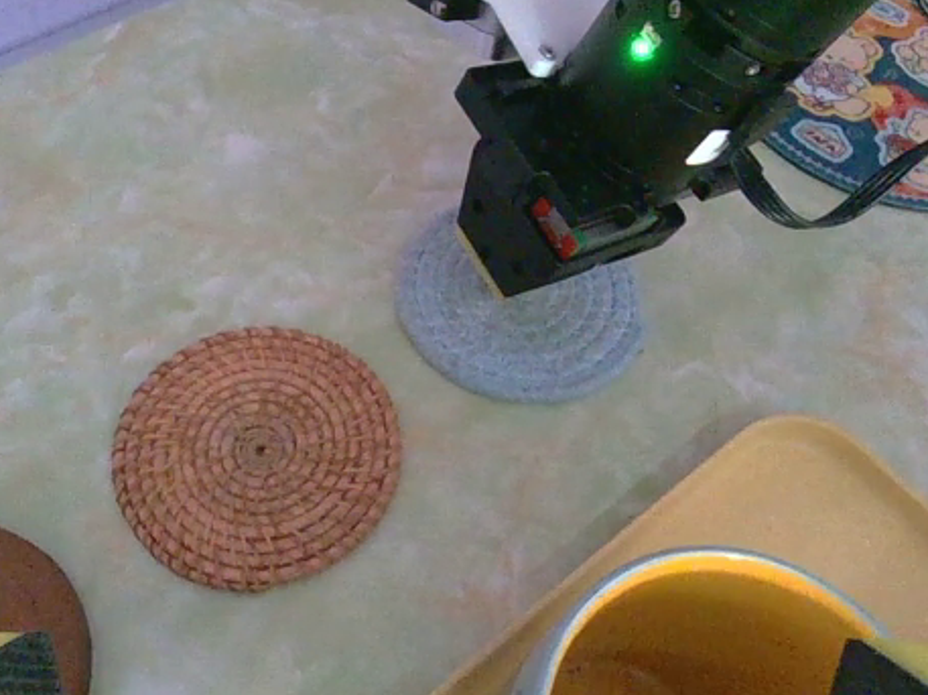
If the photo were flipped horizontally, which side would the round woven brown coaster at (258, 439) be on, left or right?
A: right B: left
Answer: A
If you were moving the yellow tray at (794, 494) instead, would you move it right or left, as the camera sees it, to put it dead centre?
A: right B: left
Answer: B
